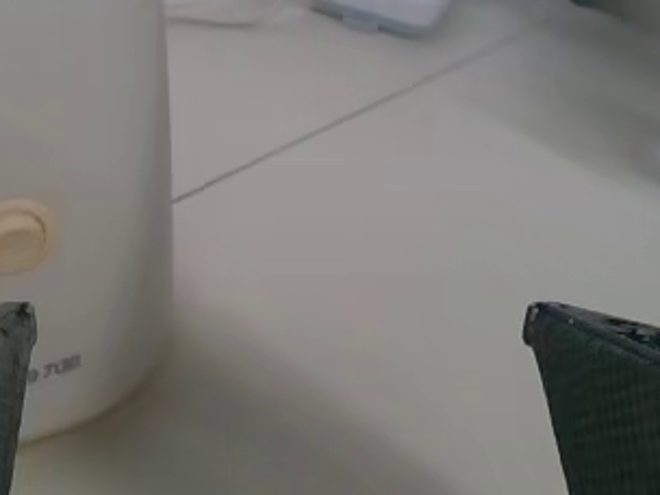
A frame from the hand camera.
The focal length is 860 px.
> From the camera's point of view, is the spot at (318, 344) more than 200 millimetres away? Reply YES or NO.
YES
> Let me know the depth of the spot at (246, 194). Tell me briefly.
392 millimetres.
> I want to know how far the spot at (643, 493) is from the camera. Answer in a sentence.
The spot at (643, 493) sits about 81 millimetres away.
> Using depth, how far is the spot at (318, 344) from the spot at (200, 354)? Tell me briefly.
About 45 millimetres.
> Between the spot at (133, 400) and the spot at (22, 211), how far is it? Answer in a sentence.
It comes to 92 millimetres.
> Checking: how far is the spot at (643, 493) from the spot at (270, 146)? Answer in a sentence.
I get 362 millimetres.
